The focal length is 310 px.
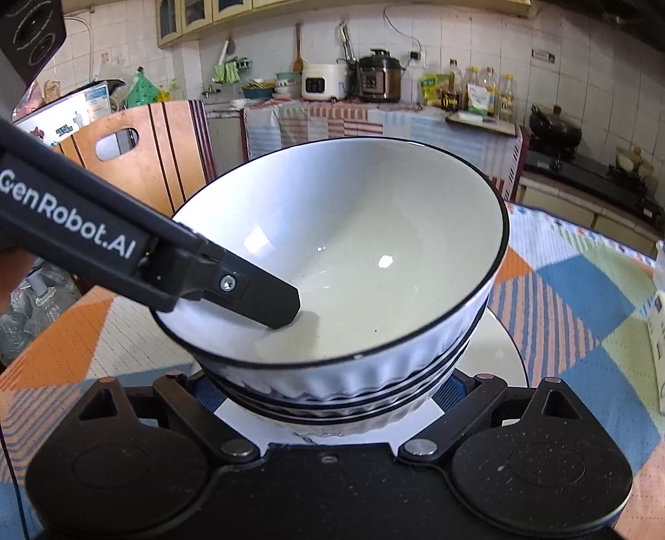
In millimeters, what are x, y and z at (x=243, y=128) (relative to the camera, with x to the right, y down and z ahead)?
(-454, -870, 1475)

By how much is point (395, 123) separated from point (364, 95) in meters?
0.340

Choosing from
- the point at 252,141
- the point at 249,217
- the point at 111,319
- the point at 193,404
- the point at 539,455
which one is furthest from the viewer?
the point at 252,141

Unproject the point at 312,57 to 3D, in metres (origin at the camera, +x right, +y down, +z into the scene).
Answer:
(-0.088, -1.354, 1.449)

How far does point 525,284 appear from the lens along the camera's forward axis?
0.293m

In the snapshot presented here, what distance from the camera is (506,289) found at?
290mm

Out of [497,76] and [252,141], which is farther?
[252,141]

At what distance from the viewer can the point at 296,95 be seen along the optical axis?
150.4 cm

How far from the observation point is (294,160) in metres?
0.138

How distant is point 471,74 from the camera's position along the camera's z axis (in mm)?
1100

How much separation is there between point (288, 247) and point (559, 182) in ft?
4.141

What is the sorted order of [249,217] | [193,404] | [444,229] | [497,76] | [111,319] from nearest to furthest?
[193,404] → [444,229] → [249,217] → [111,319] → [497,76]

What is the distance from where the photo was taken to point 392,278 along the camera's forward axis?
0.438 ft

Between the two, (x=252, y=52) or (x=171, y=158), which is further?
(x=252, y=52)

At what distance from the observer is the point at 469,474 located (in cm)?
4.4

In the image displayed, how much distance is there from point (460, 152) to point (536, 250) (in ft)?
2.873

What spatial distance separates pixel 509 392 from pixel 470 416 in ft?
0.078

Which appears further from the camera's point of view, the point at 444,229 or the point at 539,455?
the point at 444,229

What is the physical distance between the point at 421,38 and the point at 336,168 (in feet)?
5.285

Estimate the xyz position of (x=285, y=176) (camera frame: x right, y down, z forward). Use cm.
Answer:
(-2.0, -5.3, 14.0)

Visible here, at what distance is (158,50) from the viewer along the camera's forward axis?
1.565 meters

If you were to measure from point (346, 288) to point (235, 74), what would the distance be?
212.1cm

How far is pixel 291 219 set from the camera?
14.5 cm
